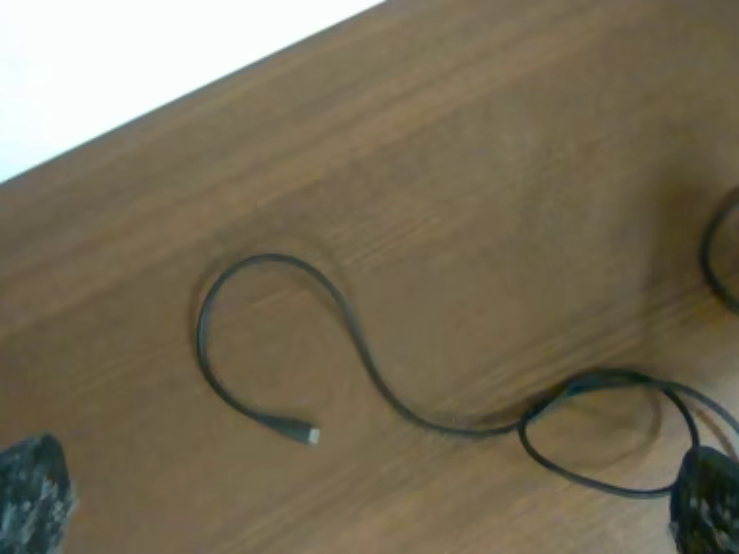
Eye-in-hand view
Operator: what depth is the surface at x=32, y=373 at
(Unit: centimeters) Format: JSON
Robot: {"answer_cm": 55.2}
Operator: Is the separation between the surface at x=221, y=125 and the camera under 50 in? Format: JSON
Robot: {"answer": true}
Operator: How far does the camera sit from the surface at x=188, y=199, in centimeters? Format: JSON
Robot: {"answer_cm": 59.0}
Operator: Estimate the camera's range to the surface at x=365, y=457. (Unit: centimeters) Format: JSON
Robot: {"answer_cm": 51.5}
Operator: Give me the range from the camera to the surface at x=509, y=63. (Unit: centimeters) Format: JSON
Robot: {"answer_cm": 61.2}
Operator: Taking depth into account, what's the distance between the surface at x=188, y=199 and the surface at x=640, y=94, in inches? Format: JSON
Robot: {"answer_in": 17.4}
